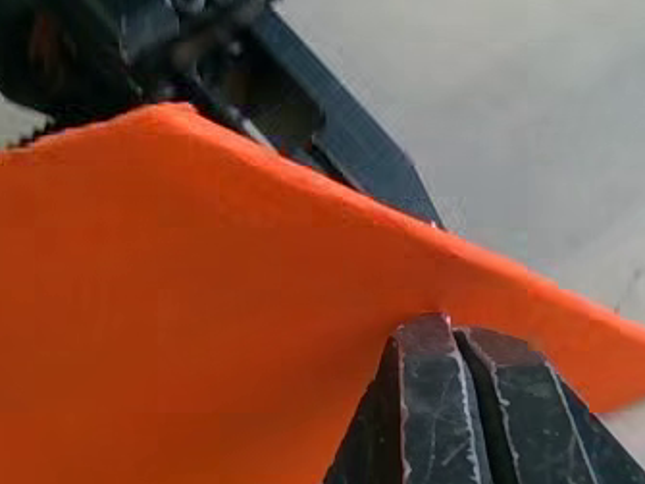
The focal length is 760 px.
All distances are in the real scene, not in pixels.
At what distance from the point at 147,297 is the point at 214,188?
0.65 inches

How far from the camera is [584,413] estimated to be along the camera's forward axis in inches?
2.81

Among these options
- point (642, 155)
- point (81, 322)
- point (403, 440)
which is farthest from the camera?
point (642, 155)

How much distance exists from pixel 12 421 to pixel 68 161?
4.0 cm

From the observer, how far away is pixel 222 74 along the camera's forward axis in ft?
0.396

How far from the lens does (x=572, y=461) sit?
0.209ft

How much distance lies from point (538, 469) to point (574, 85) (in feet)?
0.425

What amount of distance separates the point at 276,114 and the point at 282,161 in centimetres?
4.8

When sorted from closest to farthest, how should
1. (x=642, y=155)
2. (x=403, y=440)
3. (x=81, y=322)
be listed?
(x=403, y=440) < (x=81, y=322) < (x=642, y=155)

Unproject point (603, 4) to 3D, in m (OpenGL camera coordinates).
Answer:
(0.073, 0.062, -0.190)

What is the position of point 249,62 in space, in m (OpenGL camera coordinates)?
(-0.012, 0.029, -0.124)

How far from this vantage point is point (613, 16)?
0.186 meters

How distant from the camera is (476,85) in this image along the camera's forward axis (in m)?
0.178

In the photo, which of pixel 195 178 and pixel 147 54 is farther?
pixel 147 54

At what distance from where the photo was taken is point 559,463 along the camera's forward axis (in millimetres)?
64

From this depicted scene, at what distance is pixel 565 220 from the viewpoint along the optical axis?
0.147 meters

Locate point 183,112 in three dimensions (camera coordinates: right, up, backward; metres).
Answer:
(-0.013, 0.013, -0.076)

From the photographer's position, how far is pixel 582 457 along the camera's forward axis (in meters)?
0.065

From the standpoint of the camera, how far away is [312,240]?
0.085 metres

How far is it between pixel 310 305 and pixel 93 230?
0.088 ft

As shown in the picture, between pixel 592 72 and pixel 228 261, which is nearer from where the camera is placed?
pixel 228 261

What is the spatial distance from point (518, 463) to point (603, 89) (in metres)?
0.129
